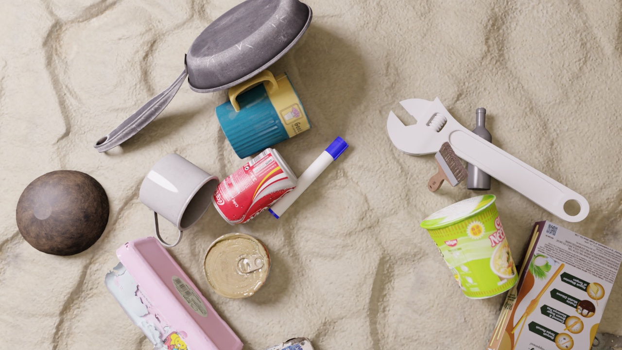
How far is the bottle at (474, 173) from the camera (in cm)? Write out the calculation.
Endpoints: (480, 107), (479, 190)
Physical span ≈ 11.4 cm
Apparent span = √((480 - 479)² + (190 - 107)²) = 83 px
Focal length ≈ 450 px
Depth = focal length × physical span / apparent span = 450 × 11.4 / 83 = 61.8 cm
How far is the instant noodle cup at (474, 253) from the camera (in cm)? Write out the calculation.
Endpoints: (455, 202), (486, 298)
Physical span ≈ 12.8 cm
Apparent span = √((486 - 455)² + (298 - 202)²) = 101 px
Depth = focal length × physical span / apparent span = 450 × 12.8 / 101 = 57.0 cm
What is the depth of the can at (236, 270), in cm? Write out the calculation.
Endpoints: (202, 265), (270, 265)
Physical span ≈ 9.0 cm
Apparent span = 270 - 202 = 68 px
Depth = focal length × physical span / apparent span = 450 × 9.0 / 68 = 59.6 cm
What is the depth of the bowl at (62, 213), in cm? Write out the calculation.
Endpoints: (16, 211), (109, 211)
Physical span ≈ 12.7 cm
Apparent span = 109 - 16 = 93 px
Depth = focal length × physical span / apparent span = 450 × 12.7 / 93 = 61.5 cm
